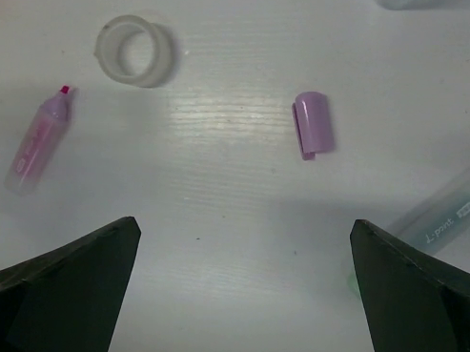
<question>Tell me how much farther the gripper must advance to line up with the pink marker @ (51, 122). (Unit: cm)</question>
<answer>14.3 cm from the fingertips.</answer>
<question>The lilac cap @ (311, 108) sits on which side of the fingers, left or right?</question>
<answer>Right, I think.</answer>
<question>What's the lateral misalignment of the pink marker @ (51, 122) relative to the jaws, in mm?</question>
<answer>160 mm left, more or less.</answer>
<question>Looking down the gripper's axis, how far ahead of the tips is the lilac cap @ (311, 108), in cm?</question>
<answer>11.3 cm along the approach axis.</answer>
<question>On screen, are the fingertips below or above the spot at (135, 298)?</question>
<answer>The fingertips appear above the spot at (135, 298) in the shot.</answer>
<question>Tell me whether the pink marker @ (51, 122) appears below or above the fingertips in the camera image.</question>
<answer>The pink marker @ (51, 122) appears above the fingertips in the camera image.</answer>
